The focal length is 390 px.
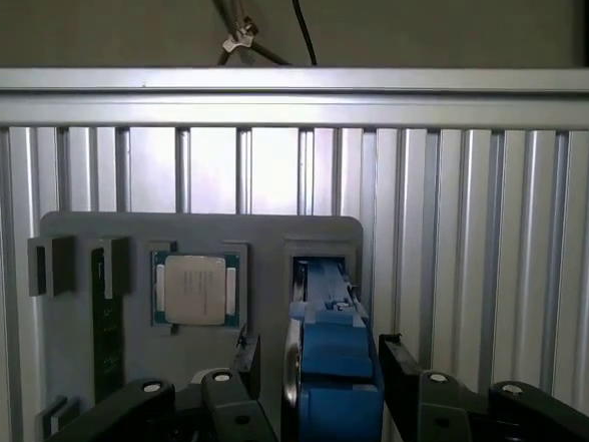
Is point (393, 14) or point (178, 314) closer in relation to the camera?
point (178, 314)

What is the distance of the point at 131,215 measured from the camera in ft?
0.810

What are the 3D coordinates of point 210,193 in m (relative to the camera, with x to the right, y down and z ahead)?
(-0.054, -0.017, 0.251)

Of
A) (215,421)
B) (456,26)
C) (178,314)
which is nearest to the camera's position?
(215,421)

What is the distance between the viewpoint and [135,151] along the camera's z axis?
0.252 m

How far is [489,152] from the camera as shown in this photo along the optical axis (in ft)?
0.815

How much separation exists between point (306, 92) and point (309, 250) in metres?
0.101

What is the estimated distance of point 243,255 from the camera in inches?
9.33

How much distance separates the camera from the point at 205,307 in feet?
0.771

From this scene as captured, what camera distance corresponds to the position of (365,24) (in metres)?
0.990

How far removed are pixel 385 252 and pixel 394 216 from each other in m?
0.023

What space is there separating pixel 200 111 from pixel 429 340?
0.685ft

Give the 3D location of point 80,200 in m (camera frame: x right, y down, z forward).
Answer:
(-0.140, -0.013, 0.254)

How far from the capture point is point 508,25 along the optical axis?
3.234ft

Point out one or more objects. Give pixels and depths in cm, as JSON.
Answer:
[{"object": "grey holder", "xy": [199, 239], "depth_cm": 24.5}, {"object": "disk", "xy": [334, 329], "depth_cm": 11.2}, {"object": "chip", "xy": [195, 289], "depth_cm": 23.4}]

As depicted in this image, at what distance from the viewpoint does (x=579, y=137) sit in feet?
0.808
